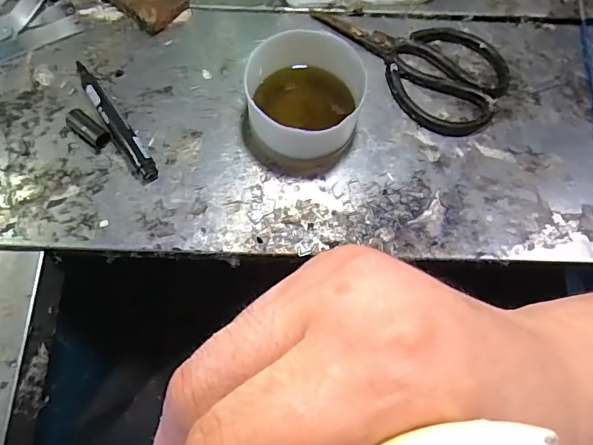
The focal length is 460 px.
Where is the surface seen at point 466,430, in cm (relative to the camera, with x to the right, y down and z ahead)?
(2.9, 3.5, 7.9)

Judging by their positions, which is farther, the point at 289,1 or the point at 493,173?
the point at 289,1

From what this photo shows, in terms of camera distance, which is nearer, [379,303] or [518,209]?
[379,303]

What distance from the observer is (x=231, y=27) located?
436 mm

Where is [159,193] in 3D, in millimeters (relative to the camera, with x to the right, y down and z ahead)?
(-112, -24, 374)

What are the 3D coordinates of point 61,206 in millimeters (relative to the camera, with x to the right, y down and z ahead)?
(-188, -13, 370)

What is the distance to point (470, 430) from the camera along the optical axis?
78 mm

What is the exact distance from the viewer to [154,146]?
38.7cm

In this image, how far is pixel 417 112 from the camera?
1.312ft

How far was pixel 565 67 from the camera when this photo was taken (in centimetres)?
43.2

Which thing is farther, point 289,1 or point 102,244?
point 289,1

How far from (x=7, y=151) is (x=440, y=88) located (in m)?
0.37

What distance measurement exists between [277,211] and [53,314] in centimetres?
20.1

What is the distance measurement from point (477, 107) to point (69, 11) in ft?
1.26

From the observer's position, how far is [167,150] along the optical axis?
1.269 feet

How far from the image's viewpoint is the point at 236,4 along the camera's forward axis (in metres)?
0.45

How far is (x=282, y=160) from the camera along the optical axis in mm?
389

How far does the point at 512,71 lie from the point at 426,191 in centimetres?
15.0

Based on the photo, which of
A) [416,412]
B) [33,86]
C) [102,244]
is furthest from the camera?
[33,86]

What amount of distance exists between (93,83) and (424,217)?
0.973 ft

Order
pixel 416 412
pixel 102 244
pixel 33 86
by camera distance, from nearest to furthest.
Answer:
pixel 416 412 → pixel 102 244 → pixel 33 86

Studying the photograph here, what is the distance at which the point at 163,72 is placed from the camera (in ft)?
1.36

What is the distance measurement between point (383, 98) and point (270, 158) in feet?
0.39
